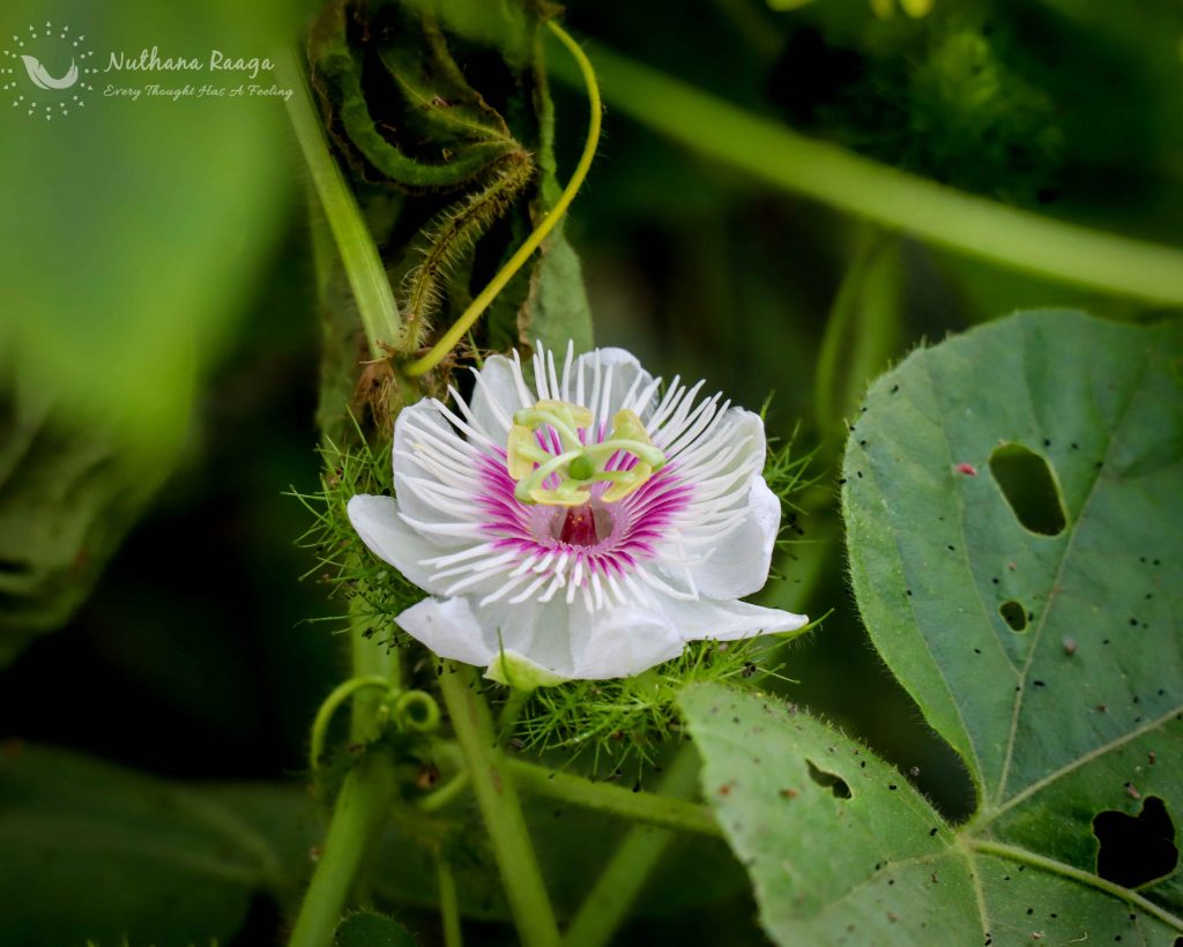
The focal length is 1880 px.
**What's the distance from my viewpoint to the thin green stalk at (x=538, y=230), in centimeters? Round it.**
I'd say 20 centimeters.

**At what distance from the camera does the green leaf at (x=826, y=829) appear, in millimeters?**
Somewhere near 170 millimeters.

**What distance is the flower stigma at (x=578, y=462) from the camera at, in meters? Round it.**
Approximately 0.19 meters.

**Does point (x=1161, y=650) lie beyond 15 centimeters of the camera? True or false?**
true

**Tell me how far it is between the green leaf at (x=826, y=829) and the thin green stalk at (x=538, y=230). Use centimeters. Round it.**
Close to 7 centimeters.

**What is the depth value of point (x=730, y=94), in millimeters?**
I'd estimate 260 millimeters.

